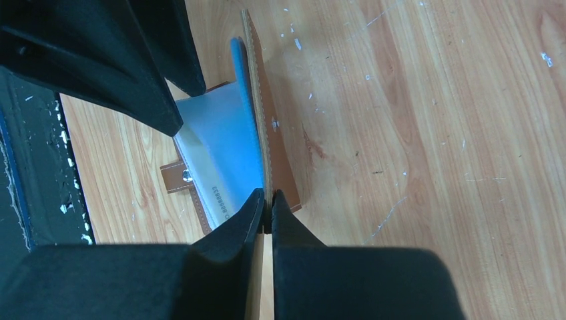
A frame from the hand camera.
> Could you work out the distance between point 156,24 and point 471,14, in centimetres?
18.9 cm
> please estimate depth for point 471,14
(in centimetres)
17.9 cm
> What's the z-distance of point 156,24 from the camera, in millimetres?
153 mm
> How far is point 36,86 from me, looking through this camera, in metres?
0.254 m
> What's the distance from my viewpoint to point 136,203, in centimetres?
23.6 cm
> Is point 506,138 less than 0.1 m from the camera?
no
